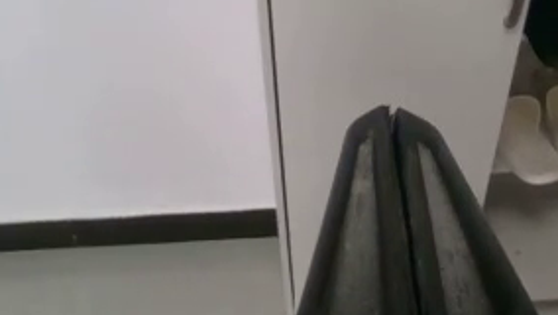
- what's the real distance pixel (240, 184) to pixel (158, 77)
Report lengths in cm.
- Approximately 24.9 cm
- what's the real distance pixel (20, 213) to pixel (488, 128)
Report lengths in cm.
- Approximately 83.8 cm
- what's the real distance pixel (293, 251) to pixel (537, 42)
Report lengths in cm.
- Approximately 37.3 cm
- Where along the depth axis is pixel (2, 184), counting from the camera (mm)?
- Approximately 1113 mm
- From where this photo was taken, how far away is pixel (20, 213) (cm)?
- Approximately 116.3 cm
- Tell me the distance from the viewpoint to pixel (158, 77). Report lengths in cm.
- Approximately 96.4 cm
